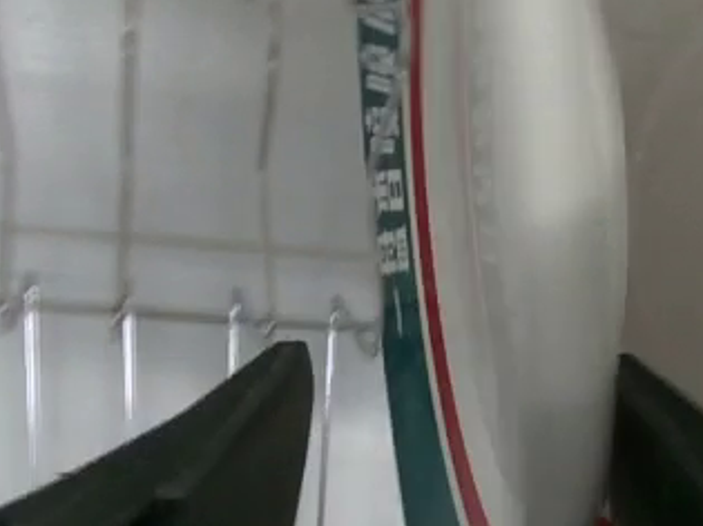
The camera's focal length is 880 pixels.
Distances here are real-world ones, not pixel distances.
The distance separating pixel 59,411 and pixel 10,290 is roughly 4.3 centimetres.
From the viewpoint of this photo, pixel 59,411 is 30.8 centimetres away.
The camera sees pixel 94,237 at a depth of 29.3 centimetres.
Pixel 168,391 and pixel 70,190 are 7.3 centimetres apart.
